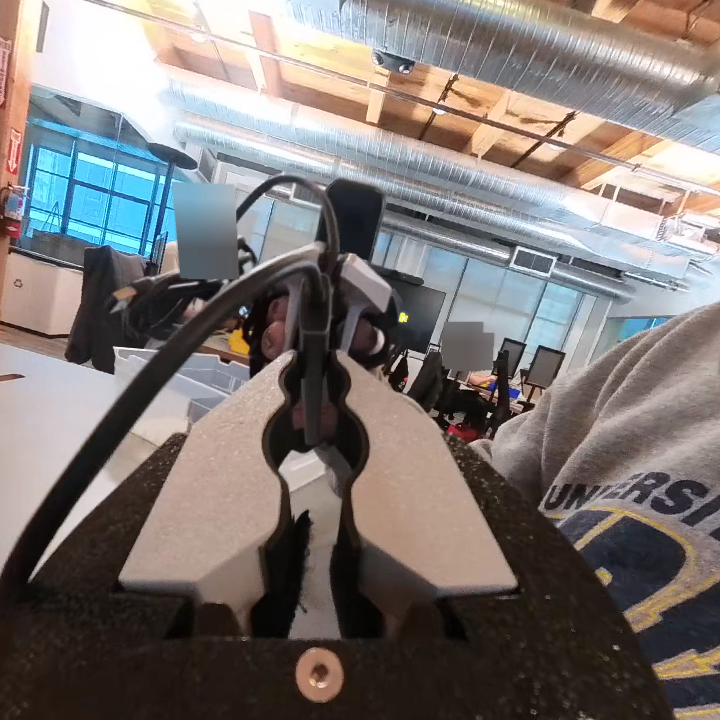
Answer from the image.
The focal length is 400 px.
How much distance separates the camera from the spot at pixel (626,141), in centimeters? 441.2 cm
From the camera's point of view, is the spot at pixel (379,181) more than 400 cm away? yes
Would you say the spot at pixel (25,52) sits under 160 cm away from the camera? no
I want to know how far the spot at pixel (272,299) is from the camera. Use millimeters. 227 mm
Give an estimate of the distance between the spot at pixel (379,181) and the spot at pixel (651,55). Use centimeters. 304.2 cm
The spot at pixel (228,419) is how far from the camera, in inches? 3.8 in
